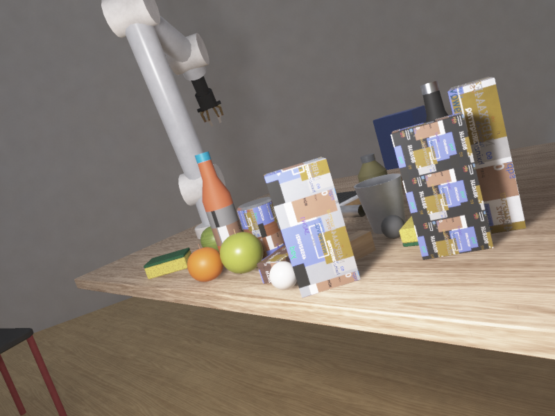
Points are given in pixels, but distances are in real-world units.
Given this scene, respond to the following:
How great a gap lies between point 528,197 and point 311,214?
0.404m

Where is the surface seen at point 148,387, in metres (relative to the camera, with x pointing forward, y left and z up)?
(2.060, 0.607, -0.845)

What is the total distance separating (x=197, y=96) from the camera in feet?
4.797

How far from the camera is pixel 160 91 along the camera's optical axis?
3.681 feet

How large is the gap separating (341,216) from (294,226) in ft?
0.215

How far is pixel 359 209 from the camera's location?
94.4cm

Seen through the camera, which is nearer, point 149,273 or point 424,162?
point 424,162

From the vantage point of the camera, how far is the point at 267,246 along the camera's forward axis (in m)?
0.841

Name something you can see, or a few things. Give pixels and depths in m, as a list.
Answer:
- ball [392,226]: 0.722 m
- box [312,226]: 0.596 m
- bottle [217,202]: 0.881 m

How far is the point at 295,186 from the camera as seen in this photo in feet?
1.922

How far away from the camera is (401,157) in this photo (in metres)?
0.586

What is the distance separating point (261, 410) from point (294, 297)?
118.6 centimetres

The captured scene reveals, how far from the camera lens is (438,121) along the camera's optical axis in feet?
1.840

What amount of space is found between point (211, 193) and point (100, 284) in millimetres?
449

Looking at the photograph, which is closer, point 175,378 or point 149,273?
point 149,273

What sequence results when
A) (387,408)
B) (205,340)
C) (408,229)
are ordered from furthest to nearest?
(205,340) → (387,408) → (408,229)

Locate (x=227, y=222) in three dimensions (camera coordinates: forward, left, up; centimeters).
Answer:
(89.0, 10.1, -3.0)

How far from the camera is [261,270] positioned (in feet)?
2.338
